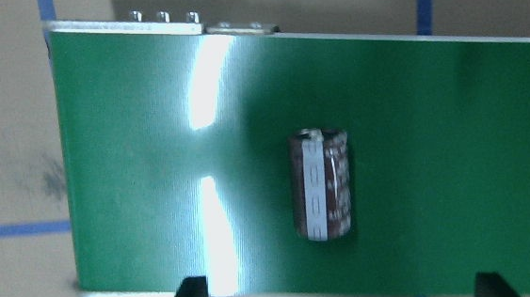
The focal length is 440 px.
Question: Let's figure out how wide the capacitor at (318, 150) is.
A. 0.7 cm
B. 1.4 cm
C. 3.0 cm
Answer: C

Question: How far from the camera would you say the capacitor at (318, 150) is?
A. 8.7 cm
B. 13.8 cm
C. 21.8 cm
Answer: C

